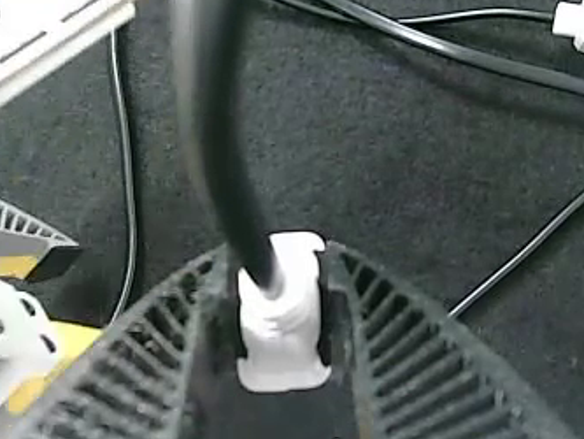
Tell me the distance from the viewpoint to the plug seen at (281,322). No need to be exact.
5 in.
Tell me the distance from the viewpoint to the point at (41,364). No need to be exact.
7 in.
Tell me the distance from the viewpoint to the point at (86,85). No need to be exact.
10 in.
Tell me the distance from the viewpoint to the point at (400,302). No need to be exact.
5 in.
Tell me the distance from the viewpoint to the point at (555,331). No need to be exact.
9 in.
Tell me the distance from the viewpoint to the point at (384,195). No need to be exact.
9 in.
